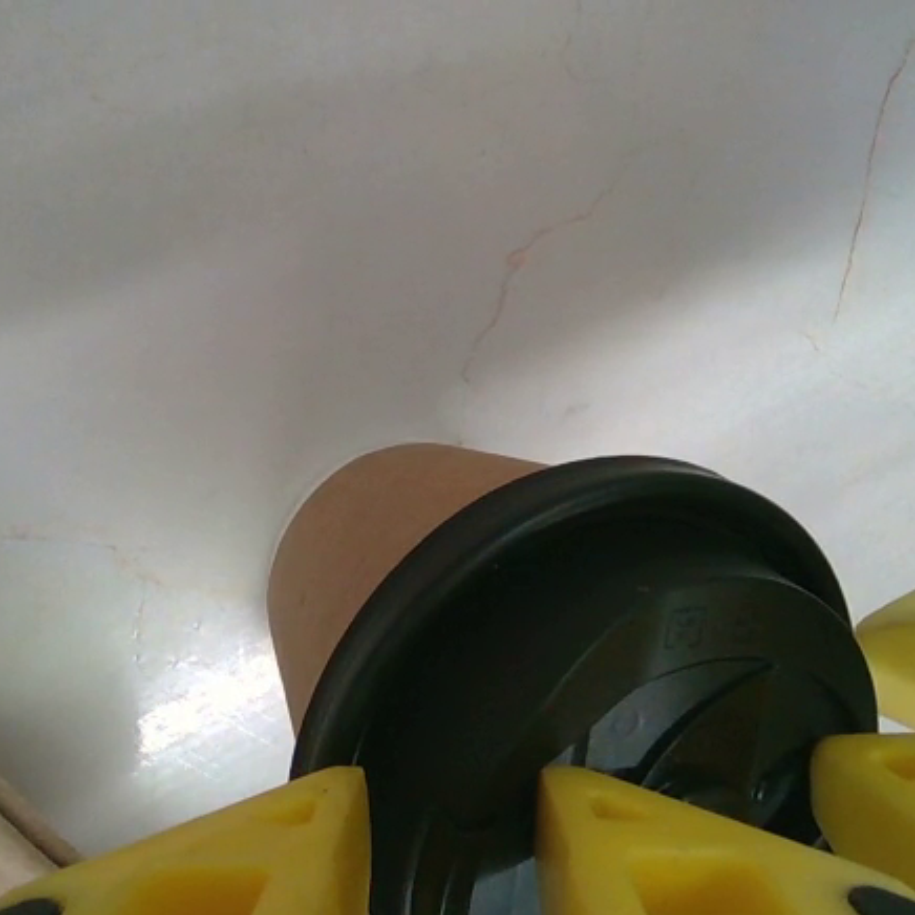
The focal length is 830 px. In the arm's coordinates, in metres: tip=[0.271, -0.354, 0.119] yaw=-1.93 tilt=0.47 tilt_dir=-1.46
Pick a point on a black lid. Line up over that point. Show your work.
Black lid: at (626, 618)
Going straight down, the gripper lands at: (451, 809)
Error right in the image ≈ 0.018 m
Error up in the image ≈ 0.023 m
Image right, in the arm's axes = (cos(yaw), sin(yaw)) = (cos(-1.93), sin(-1.93)) = (-0.352, -0.936)
Image up, in the arm's axes = (-sin(yaw), cos(yaw)) = (0.936, -0.352)
Move = error right * image right + error up * image up = 0.018 * (-0.352, -0.936) + 0.023 * (0.936, -0.352) = (0.015, -0.025) m
Target = tip + move = (0.271, -0.354) + (0.015, -0.025) = (0.286, -0.379) m
Length of the move = sqrt(0.015^2 + (-0.025)^2) = 0.029 m
Already lined up (within 0.02 m)? 0.029 >= 0.02, so no
